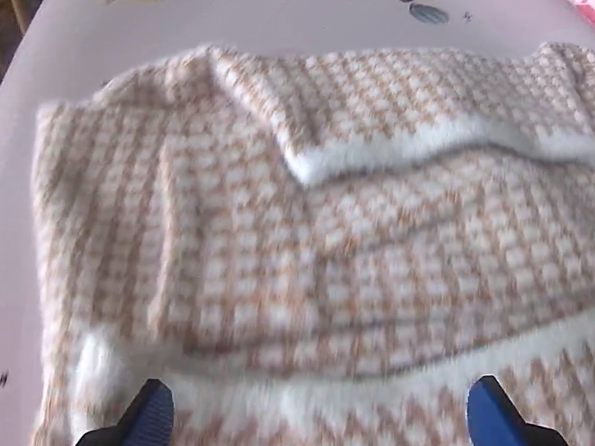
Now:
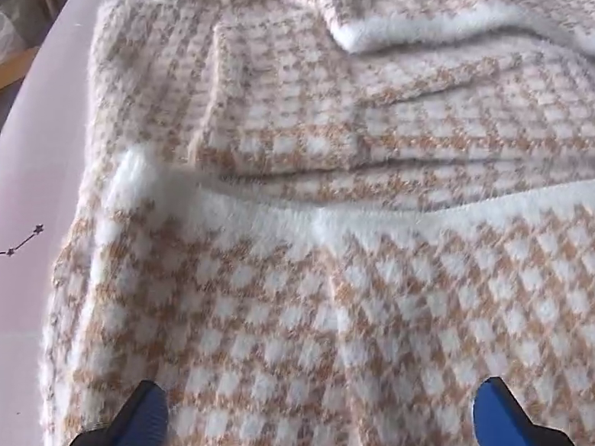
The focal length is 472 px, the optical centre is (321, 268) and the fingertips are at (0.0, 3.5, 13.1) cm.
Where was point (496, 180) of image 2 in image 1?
[456, 334]
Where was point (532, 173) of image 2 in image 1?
[491, 322]
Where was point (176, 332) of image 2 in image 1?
out of view
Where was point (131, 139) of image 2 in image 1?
[88, 301]
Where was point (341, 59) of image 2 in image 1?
[296, 193]
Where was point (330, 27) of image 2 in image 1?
[283, 152]
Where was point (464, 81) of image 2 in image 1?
[425, 222]
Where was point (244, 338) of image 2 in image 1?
out of view
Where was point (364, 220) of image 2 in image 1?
[330, 396]
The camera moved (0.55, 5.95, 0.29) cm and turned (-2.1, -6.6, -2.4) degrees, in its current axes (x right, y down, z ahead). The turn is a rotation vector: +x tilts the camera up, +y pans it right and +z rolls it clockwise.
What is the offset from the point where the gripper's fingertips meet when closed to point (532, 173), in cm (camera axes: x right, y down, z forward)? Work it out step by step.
In image 1: (491, 322)
Lens distortion: too large to triangulate
Depth ≈ 17.8 cm
Right of the camera ≈ 8.7 cm
Down from the camera ≈ -3.9 cm
From the fingertips = (right, down, depth) - fingertips = (8.7, -3.9, 17.8) - (0.0, 3.5, 13.1) = (8.7, -7.4, 4.7) cm
Would closing now pinch that exact spot? no
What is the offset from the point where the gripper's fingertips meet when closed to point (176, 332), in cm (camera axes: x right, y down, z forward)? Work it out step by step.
In image 1: out of view, so can't triangulate
Depth ≈ 15.2 cm
Right of the camera ≈ -4.8 cm
Down from the camera ≈ 2.2 cm
From the fingertips = (right, down, depth) - fingertips = (-4.8, 2.2, 15.2) - (0.0, 3.5, 13.1) = (-4.8, -1.3, 2.1) cm
Would closing now pinch that exact spot? no
